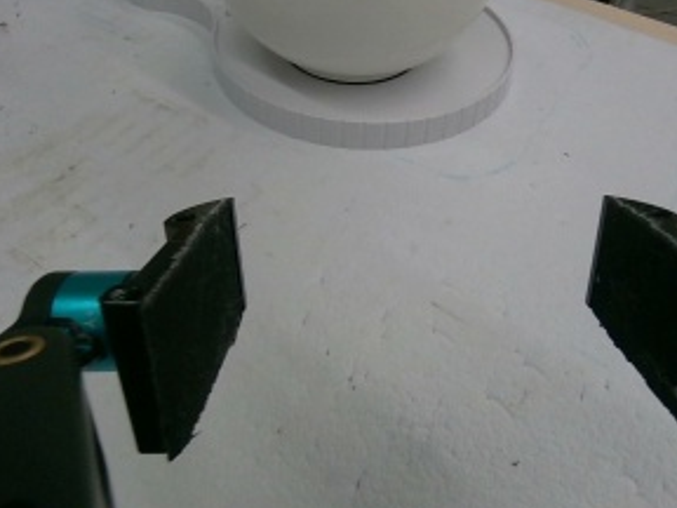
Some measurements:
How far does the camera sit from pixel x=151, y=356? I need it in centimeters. about 7.7 cm
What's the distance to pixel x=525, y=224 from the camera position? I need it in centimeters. about 21.1 cm
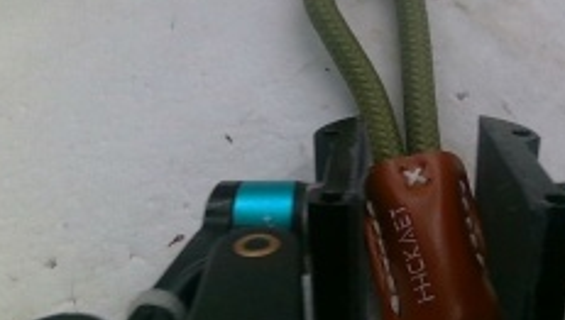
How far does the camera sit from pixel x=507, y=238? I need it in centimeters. about 7.7 cm
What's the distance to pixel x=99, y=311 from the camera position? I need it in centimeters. about 10.9 cm
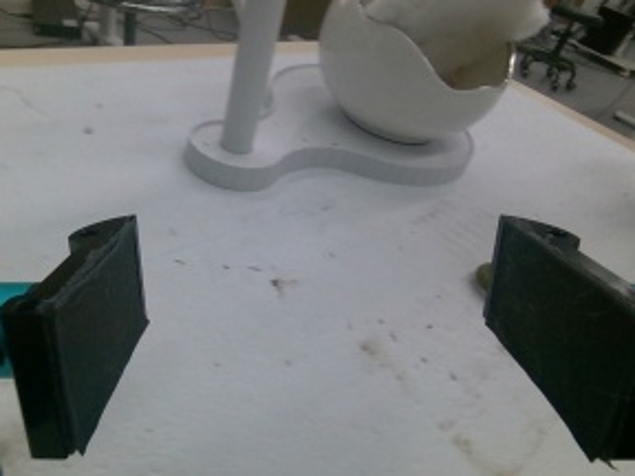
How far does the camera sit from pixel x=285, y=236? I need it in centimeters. about 25.6 cm
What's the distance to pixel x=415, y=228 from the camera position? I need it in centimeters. about 30.0 cm
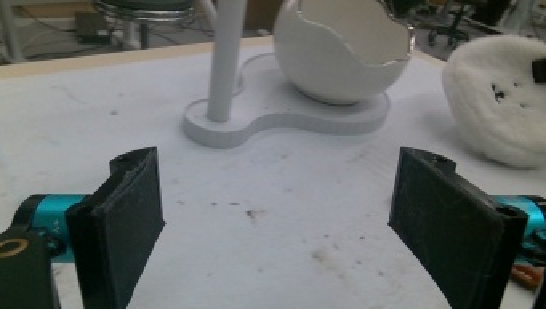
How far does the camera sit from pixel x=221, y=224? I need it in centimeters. about 21.7 cm
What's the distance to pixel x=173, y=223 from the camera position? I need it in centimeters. about 20.9 cm
